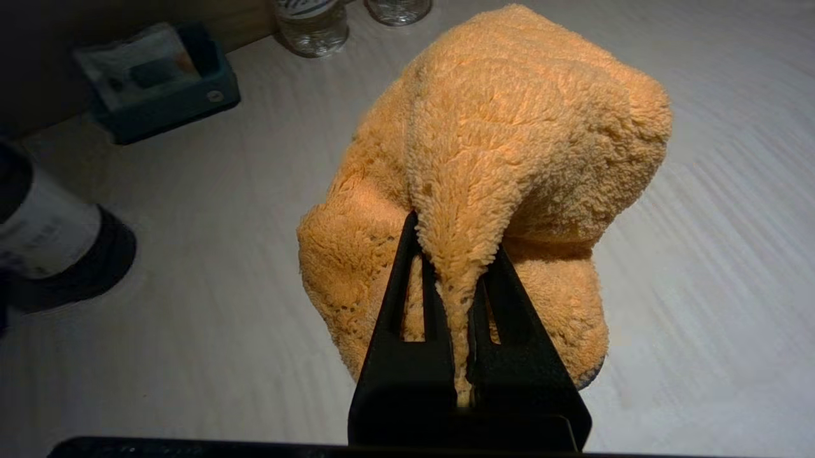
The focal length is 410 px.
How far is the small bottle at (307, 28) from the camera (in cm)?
38.6
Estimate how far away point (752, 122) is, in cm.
30.8
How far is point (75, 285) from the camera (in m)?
0.28
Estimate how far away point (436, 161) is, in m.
0.10
